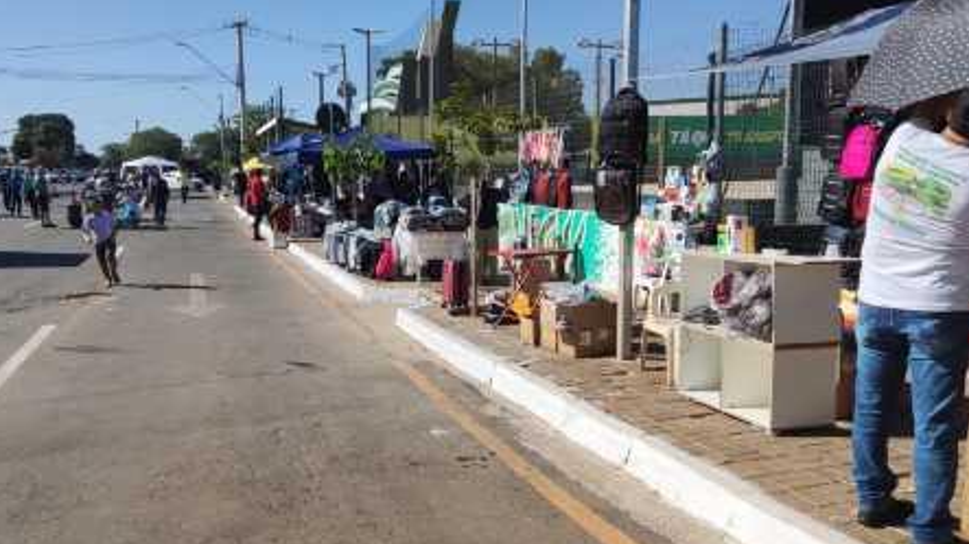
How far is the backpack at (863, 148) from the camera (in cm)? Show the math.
Opposite edges: (868, 122), (851, 181)
True span ~ 38.9 cm
Span in pixels = sqrt((868 - 851)**2 + (181 - 122)**2) = 61 px
Focal length ~ 1120 px
Depth = focal length * true span / span in pixels = 1120 * 38.9 / 61 = 714.2 cm
